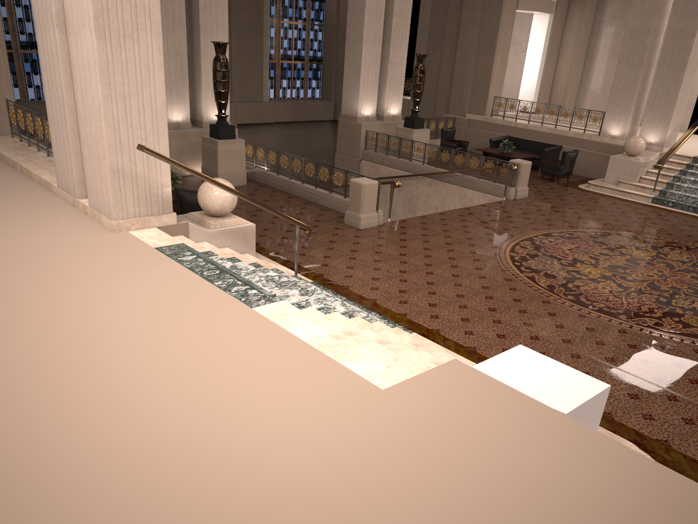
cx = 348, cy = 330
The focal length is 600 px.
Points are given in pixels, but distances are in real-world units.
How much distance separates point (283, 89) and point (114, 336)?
68.7 ft

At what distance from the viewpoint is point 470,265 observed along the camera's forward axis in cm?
937

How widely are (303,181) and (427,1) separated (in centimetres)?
1124

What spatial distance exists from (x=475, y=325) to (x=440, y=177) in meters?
8.48

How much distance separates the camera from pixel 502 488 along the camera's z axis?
3192 millimetres

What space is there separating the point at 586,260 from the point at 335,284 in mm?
4527

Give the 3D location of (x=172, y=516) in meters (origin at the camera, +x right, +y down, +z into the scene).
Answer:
(-0.84, 0.88, 2.84)

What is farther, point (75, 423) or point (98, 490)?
point (75, 423)

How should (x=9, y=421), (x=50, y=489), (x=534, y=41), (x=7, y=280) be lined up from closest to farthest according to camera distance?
(x=50, y=489) < (x=9, y=421) < (x=7, y=280) < (x=534, y=41)

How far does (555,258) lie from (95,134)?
23.6 feet

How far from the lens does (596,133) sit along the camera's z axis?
1703 centimetres

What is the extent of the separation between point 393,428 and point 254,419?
32.9 inches

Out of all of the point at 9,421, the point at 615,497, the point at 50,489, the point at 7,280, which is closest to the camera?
the point at 50,489

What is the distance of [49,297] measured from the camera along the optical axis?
16.2 feet

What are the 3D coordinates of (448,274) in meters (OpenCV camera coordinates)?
(1.48, -0.84, 8.92)

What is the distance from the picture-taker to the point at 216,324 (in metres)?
4.71

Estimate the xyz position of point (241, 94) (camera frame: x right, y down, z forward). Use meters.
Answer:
(-3.81, -8.39, 21.33)

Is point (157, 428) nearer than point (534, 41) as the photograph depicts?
Yes

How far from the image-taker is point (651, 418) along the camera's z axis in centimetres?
573

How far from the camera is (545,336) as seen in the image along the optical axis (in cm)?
721

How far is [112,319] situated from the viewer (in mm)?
4654

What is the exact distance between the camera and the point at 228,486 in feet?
10.0
